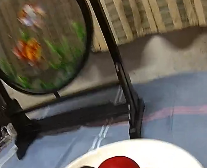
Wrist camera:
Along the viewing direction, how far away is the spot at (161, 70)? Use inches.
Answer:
40.5 in
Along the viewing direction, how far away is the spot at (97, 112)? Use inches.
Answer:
17.5 in
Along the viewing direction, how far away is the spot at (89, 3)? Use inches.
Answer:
14.5 in
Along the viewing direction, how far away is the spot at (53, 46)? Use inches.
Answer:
16.4 in
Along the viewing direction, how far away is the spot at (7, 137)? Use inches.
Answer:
50.3 in
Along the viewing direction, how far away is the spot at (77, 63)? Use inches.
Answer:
16.4 in
